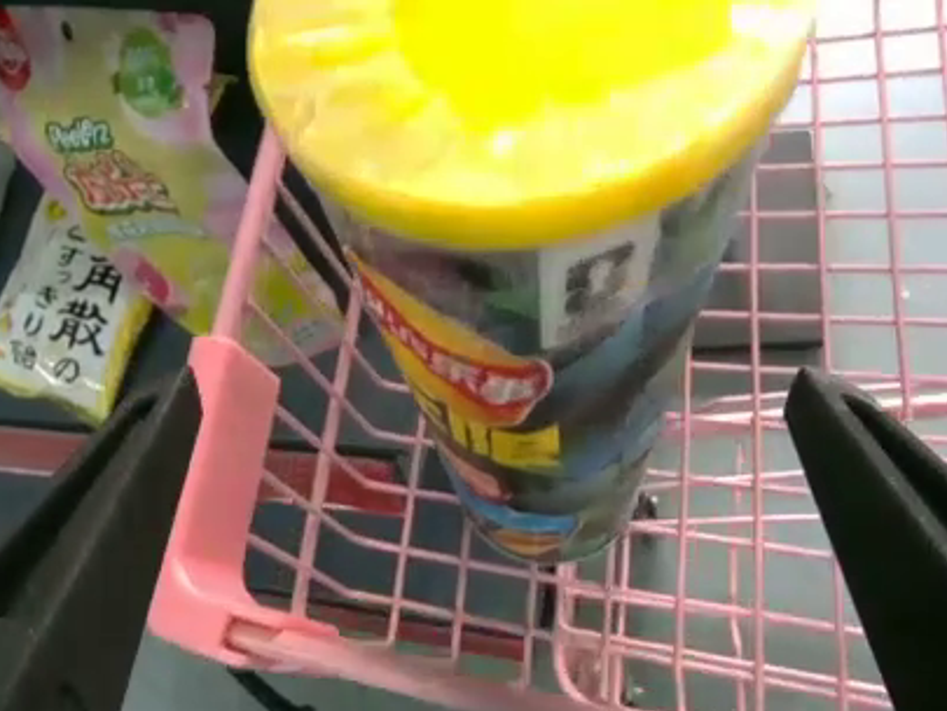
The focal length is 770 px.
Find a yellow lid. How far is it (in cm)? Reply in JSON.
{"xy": [503, 125], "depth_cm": 8.2}
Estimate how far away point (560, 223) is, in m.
0.082
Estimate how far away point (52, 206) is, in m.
0.539
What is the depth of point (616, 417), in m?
0.147
